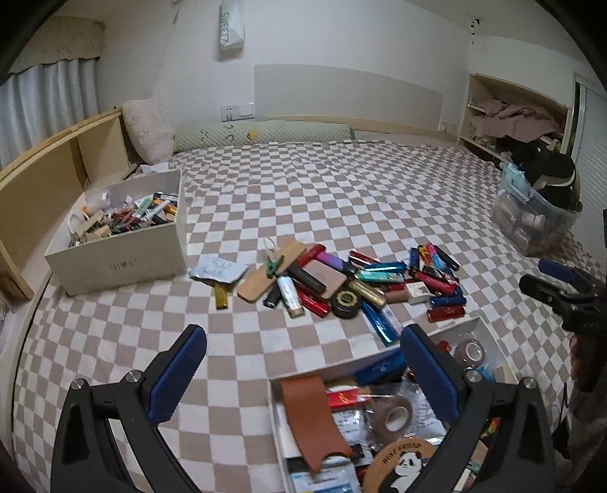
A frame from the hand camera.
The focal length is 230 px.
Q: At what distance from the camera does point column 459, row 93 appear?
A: about 100.2 centimetres
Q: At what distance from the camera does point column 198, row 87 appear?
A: about 83.9 centimetres
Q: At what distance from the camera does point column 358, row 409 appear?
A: about 21.7 centimetres
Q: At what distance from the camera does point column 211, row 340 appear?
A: about 30.9 centimetres
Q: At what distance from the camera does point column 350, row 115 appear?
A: about 110.1 centimetres
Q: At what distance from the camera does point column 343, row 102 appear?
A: about 104.1 centimetres
